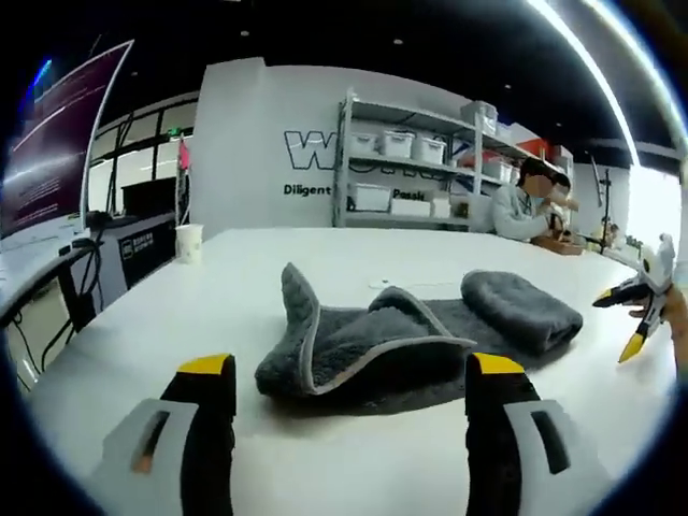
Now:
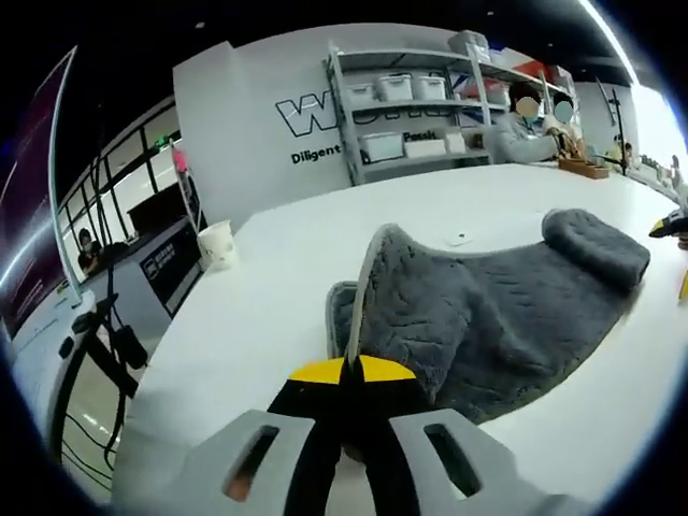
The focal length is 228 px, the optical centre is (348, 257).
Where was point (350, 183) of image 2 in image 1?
[331, 225]
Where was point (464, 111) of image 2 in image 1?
[458, 178]
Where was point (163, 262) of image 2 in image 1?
[140, 248]
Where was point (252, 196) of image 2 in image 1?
[238, 213]
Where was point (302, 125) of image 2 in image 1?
[303, 159]
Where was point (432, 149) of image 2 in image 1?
[417, 210]
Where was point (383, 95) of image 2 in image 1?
[383, 148]
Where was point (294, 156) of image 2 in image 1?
[286, 186]
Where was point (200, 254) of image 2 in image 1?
[174, 251]
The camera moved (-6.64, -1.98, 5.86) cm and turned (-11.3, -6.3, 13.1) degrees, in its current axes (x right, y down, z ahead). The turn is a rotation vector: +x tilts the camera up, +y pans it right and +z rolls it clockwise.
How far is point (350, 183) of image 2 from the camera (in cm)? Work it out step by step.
In image 1: (331, 225)
Lens distortion: small
With the camera's turn undone = (331, 225) rotated by (11.3, 6.3, -13.1) degrees = (343, 180)
Disparity in x = 343 - 350 = -7 px, too small to triangulate
Estimated depth ~ 245.8 cm
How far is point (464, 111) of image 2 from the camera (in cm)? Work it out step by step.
In image 1: (458, 178)
Lens distortion: too large to triangulate
Estimated depth ~ 219.2 cm
